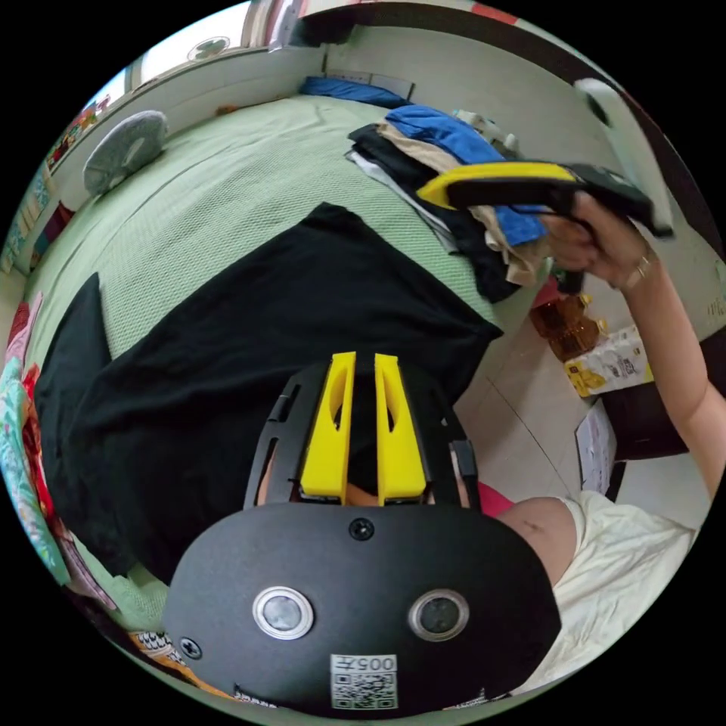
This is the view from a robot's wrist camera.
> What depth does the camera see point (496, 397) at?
94.8 cm.
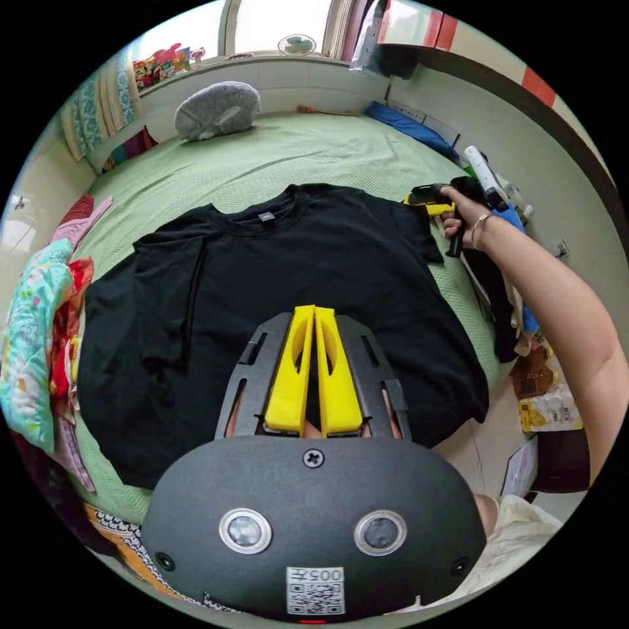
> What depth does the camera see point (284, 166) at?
45.5 cm.
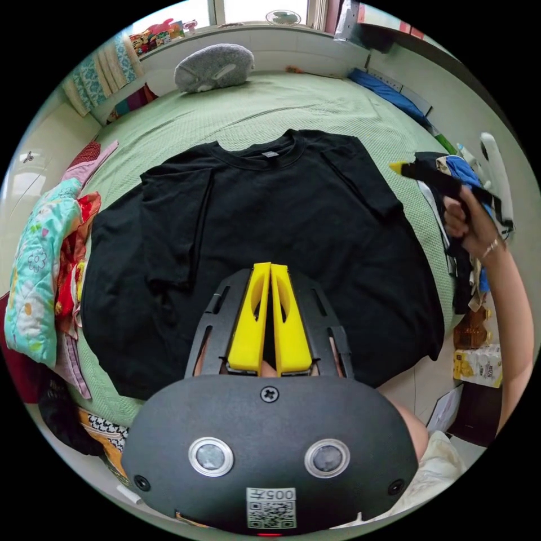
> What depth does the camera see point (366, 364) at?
22.9 cm.
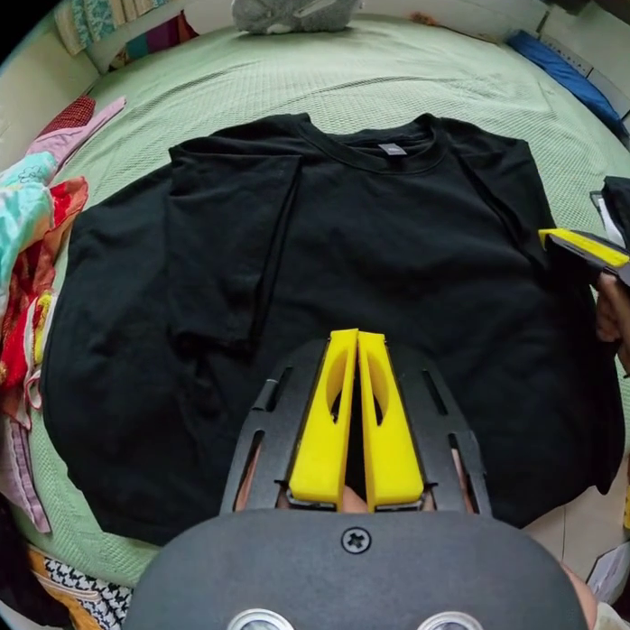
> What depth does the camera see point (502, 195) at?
28.5 cm.
